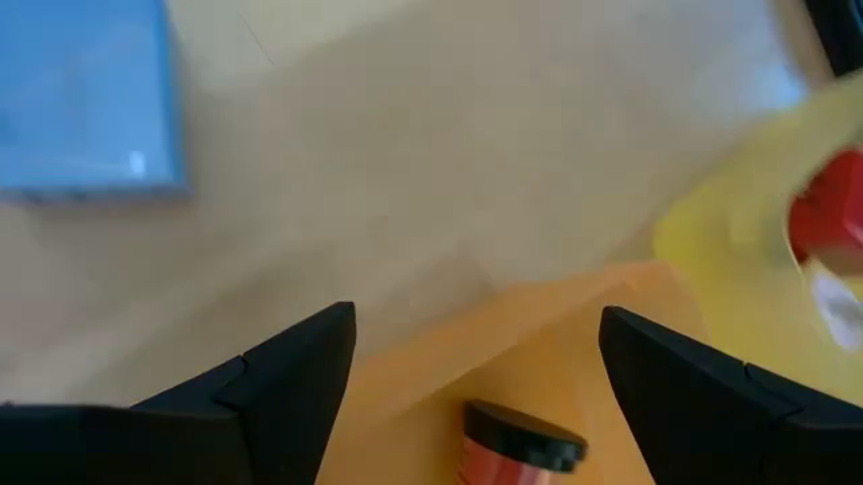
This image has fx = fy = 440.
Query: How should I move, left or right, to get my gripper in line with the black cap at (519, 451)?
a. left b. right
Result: b
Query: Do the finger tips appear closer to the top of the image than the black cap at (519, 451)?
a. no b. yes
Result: b
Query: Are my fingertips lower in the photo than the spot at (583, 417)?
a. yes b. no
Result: b
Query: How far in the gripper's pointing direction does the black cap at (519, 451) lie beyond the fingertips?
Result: 11 millimeters
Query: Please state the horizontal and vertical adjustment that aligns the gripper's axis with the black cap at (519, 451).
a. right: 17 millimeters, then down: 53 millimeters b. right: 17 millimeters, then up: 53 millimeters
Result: a
